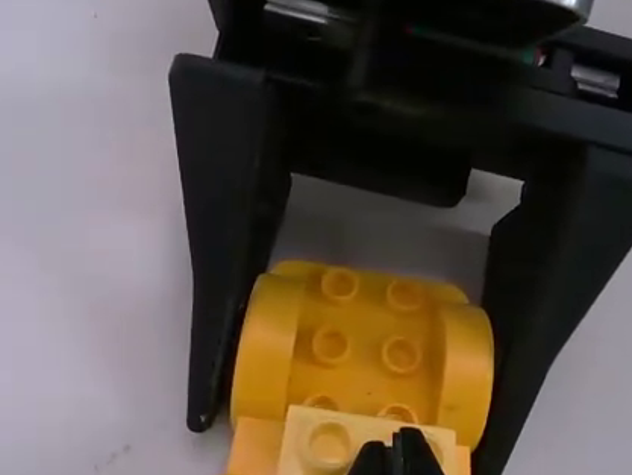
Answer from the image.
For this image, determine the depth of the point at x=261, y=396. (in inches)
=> 5.0 in.
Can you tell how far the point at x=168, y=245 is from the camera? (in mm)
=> 174 mm.
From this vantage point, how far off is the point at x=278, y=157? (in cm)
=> 14.7 cm.
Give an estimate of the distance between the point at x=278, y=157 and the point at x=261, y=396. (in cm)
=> 5.7 cm.
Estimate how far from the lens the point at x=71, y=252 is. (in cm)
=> 17.0 cm.
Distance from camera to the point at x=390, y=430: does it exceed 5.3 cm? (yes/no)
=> Yes.
